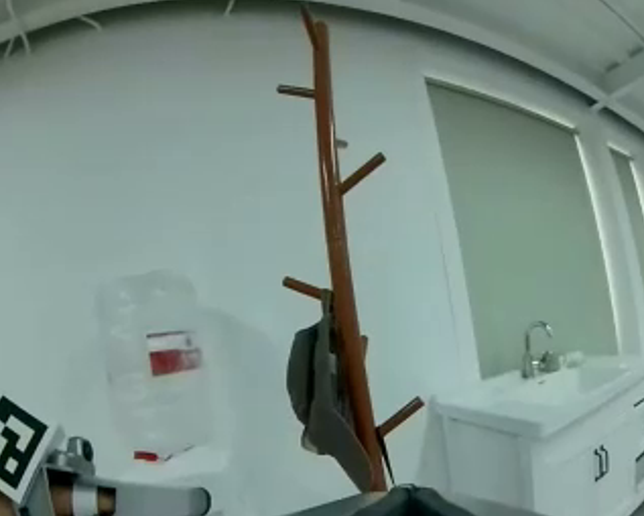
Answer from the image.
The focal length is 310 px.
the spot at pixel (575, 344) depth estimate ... 1.4 m
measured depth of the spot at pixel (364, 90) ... 1.4 m
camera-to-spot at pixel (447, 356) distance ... 1.1 m
